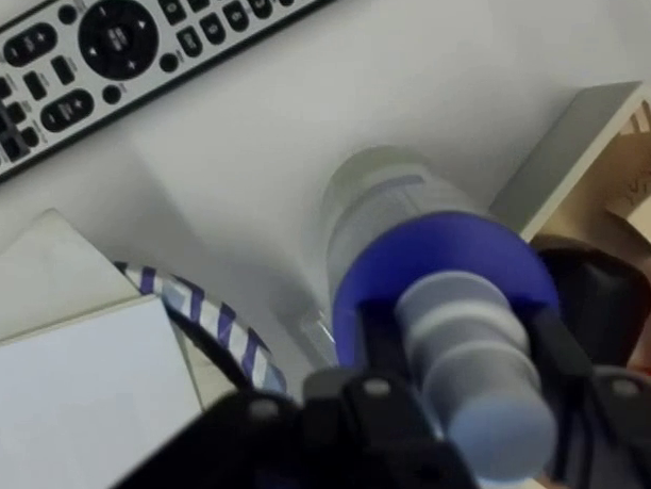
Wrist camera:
* **remote control in frame:** Yes
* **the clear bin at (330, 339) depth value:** Not visible
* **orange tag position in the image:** Not found
